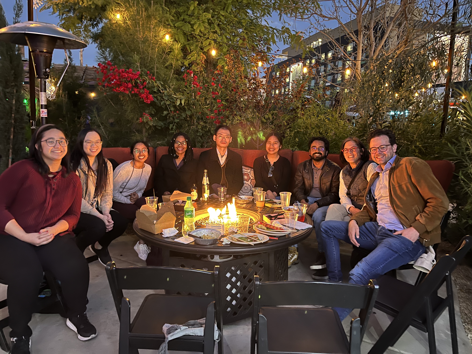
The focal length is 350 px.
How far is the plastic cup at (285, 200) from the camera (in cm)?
299.2
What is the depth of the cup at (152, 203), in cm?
280.5
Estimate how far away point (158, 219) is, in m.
2.240
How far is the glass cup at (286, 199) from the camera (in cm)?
299.2
